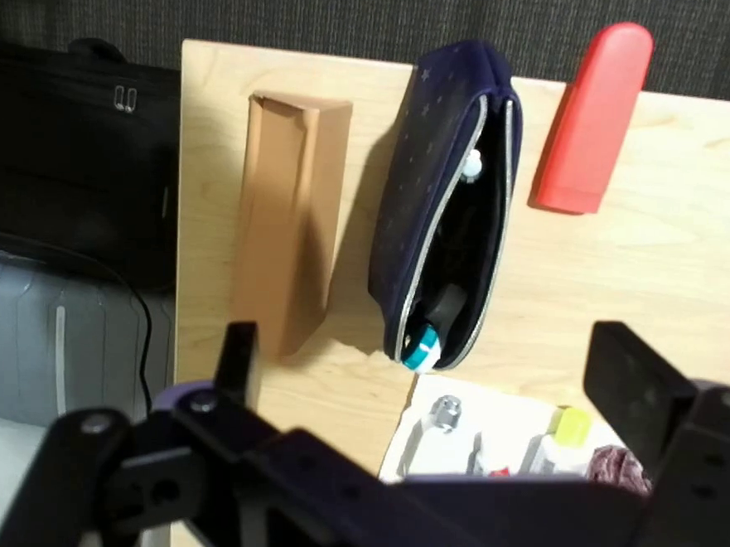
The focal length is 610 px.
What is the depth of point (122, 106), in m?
0.933
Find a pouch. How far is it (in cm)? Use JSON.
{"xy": [409, 200], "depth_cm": 33.7}
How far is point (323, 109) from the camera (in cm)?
34.8
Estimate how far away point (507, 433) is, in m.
0.487
